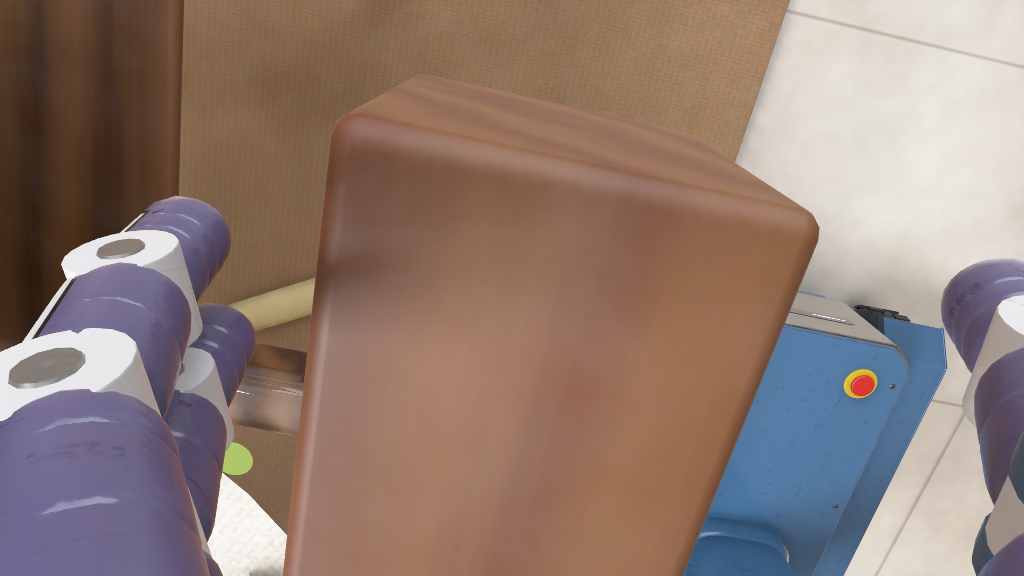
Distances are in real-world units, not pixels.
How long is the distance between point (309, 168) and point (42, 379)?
3.623 feet

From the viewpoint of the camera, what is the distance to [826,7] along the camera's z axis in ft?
3.37

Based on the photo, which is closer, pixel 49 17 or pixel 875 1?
pixel 49 17

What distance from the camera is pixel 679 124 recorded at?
1.08 meters

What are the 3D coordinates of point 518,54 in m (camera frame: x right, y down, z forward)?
(0.010, -0.367, 1.045)

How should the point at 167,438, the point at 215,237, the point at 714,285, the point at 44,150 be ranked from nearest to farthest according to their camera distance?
1. the point at 167,438
2. the point at 215,237
3. the point at 714,285
4. the point at 44,150

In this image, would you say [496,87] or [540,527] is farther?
[496,87]

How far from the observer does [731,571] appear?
0.96 meters

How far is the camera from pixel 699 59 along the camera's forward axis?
3.431ft

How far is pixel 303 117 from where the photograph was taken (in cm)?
108.4

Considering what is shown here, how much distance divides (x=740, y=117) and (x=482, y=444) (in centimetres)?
103.7

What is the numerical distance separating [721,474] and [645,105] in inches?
38.53

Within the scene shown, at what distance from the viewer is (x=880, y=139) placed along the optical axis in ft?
3.61

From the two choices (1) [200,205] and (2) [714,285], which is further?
(2) [714,285]

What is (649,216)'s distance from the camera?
0.469 ft

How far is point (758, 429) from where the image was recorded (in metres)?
1.00

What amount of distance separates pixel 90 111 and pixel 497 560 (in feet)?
1.08

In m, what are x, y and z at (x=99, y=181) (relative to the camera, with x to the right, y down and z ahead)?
(-0.229, -0.059, 0.370)

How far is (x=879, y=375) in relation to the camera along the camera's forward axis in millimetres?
966

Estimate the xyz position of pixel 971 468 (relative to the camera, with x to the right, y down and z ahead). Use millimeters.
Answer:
(928, 365, 1344)

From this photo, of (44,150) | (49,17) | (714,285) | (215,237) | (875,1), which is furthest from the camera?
(875,1)

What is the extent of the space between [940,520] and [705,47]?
110.6 cm

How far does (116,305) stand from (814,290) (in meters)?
1.27
